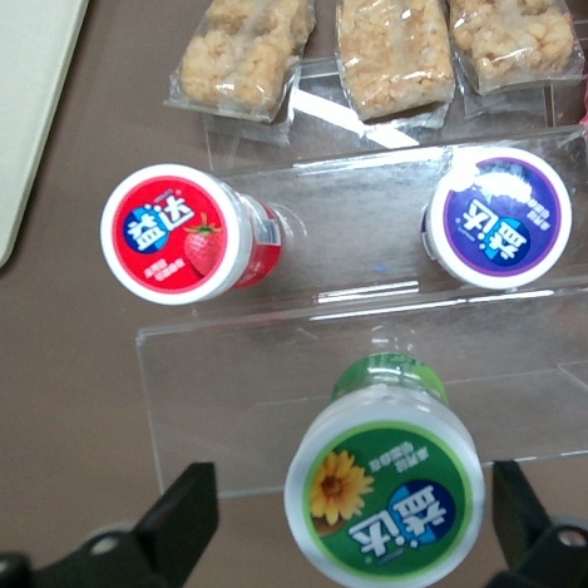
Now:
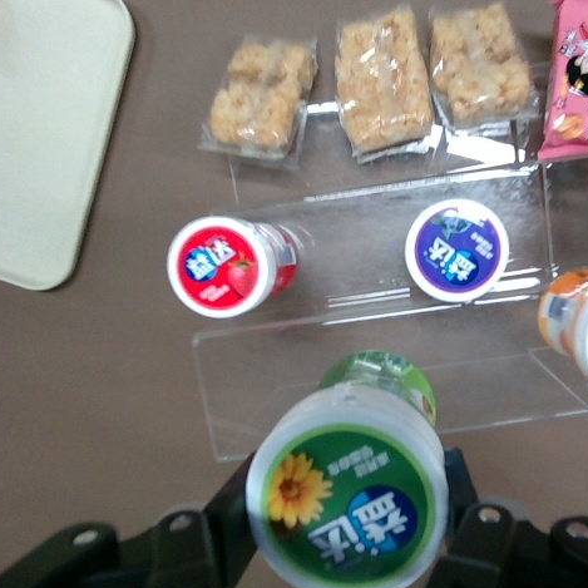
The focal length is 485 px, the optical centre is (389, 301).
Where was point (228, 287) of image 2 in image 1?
[183, 262]
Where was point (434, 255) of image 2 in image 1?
[470, 223]
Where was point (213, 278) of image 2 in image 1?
[163, 249]
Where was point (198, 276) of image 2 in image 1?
[142, 246]
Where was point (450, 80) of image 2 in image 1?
[475, 34]
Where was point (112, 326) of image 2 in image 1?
[56, 326]
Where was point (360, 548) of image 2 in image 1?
moved
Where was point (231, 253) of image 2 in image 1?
[188, 215]
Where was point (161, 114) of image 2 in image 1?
[125, 73]
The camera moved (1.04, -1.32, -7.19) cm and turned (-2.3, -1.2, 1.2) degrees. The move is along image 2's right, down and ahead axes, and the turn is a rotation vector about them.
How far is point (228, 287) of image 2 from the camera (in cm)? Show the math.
In image 1: (183, 262)
Lens distortion: small
With the camera's turn undone = (183, 262) rotated by (2.3, 1.2, -1.2) degrees = (193, 247)
Disparity in y = 247 - 287 = -40 px
Pixels from centre = 247 - 301 = -54 px
Depth = (focal length * move down - pixels from centre * move ahead) / disparity = (485 * (-1.32) - (-54) * (-7.19)) / (-40) = (-640.2 - 388.26) / (-40) = -1028.46 / (-40) = 25.7 cm
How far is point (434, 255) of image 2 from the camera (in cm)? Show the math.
In image 1: (470, 223)
Lens distortion: small
With the camera's turn undone = (470, 223) rotated by (2.3, 1.2, -1.2) degrees = (479, 201)
Disparity in y = 201 - 255 = -54 px
Pixels from centre = 201 - 301 = -100 px
Depth = (focal length * move down - pixels from centre * move ahead) / disparity = (485 * (-1.32) - (-100) * (-7.19)) / (-54) = (-640.2 - 719) / (-54) = -1359.2 / (-54) = 25.2 cm
